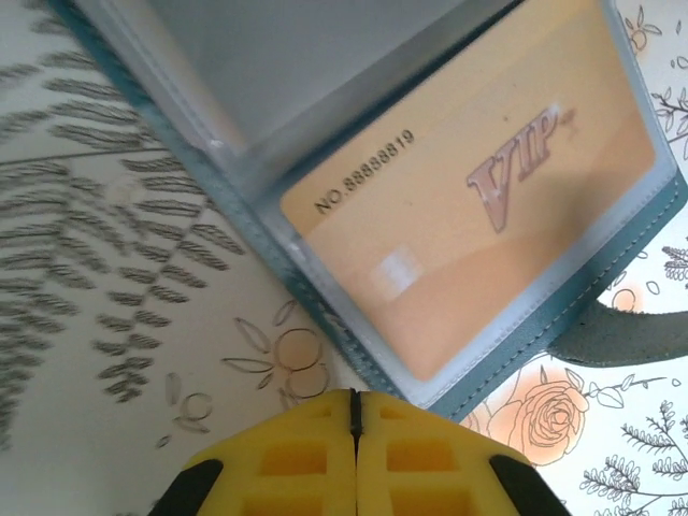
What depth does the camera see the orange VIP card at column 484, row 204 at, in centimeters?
9.3 cm
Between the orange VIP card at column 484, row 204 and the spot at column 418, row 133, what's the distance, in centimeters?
2.2 cm
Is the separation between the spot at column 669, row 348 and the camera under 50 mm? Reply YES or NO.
NO
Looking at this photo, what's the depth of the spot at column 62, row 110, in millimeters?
76 mm
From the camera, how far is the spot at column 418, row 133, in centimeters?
8.6 cm
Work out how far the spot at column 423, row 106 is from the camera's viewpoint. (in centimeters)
8.5 cm
